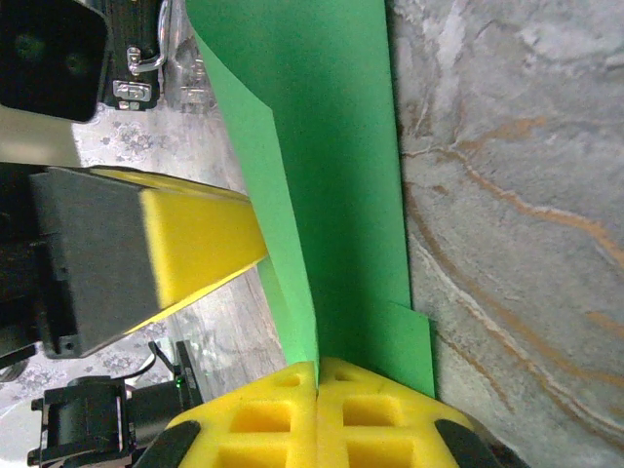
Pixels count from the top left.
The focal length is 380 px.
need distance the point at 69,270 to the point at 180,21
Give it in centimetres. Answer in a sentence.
The distance separating the point at 69,270 and the point at 180,21 is roughly 27.5 cm.
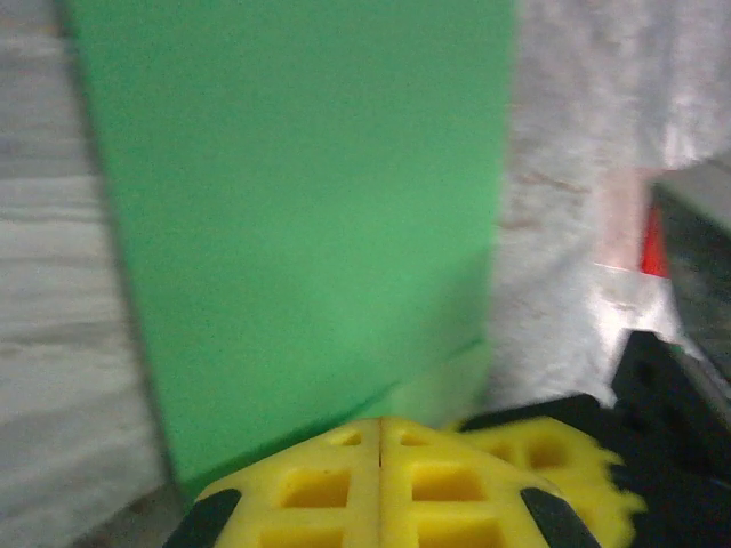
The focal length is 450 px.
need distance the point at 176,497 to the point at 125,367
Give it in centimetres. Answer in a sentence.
The distance separating the point at 176,497 and the point at 125,367 is roughly 2.8 cm.
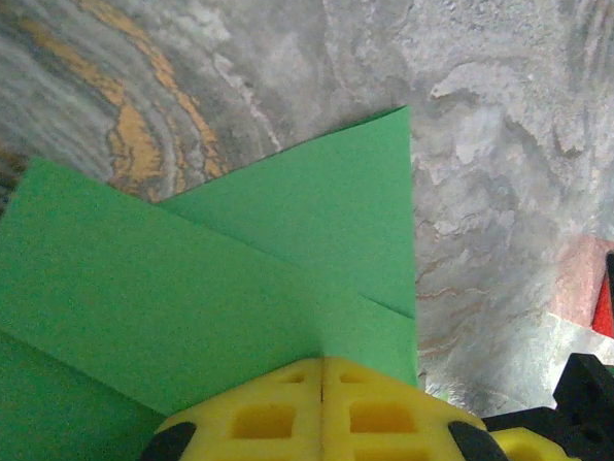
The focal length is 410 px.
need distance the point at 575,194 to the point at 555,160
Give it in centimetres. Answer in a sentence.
The distance separating the point at 575,194 and the point at 555,160 is roughly 4.0 cm.
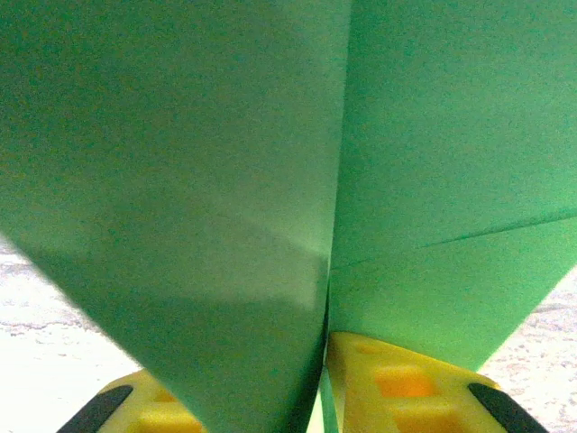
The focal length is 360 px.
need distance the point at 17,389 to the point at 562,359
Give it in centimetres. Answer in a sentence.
The distance separating the point at 17,389 and the point at 562,359 is roughly 15.4 cm.
